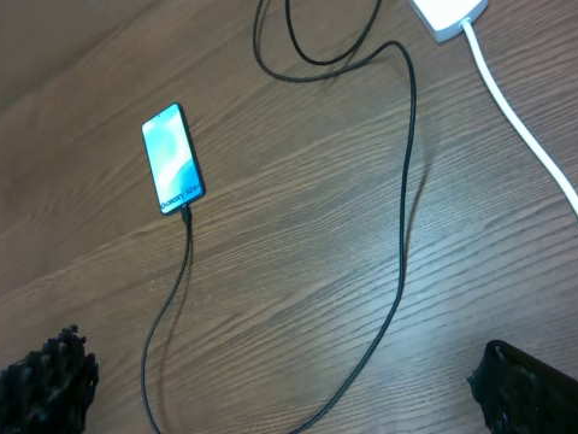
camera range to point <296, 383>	44cm
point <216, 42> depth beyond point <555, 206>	22cm
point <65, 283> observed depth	62cm
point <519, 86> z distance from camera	40cm
